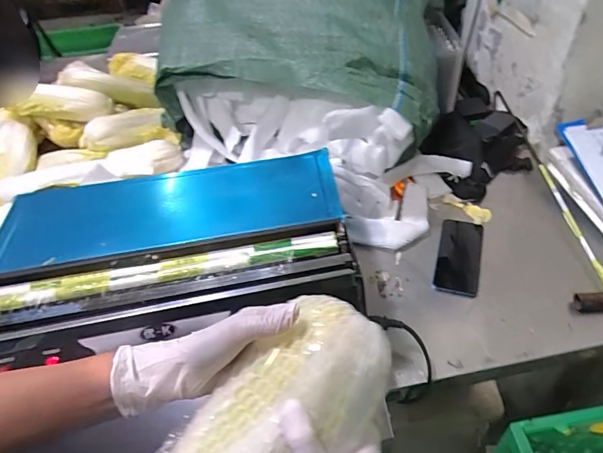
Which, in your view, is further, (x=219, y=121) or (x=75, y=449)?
(x=219, y=121)

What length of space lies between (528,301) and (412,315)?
18.4cm

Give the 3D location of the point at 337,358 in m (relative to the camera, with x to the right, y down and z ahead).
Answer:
(0.029, 0.102, 0.319)

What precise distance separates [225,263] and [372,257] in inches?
10.89

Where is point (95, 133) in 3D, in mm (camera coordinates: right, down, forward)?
(-435, -200, 957)

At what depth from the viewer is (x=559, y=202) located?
725 millimetres

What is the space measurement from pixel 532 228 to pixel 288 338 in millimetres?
596

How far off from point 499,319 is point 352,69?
0.48m

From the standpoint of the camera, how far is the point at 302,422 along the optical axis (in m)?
0.29

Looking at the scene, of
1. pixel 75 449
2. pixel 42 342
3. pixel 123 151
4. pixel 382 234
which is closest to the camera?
pixel 75 449

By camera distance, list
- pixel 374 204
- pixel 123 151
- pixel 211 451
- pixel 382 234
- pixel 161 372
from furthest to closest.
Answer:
pixel 123 151, pixel 374 204, pixel 382 234, pixel 161 372, pixel 211 451

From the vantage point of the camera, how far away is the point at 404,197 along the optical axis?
0.80 meters

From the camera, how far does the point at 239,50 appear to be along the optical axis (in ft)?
2.58

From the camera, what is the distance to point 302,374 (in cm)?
31.7

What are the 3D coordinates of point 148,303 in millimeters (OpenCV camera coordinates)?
(-176, 90, 514)

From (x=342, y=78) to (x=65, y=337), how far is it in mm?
547

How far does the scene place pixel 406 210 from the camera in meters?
0.80

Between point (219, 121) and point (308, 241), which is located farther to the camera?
point (219, 121)

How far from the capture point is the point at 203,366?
35.1 centimetres

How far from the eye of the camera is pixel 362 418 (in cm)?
31.9

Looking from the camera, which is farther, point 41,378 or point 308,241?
point 308,241

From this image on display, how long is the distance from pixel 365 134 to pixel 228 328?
0.45m

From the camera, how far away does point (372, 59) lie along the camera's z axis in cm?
71.2
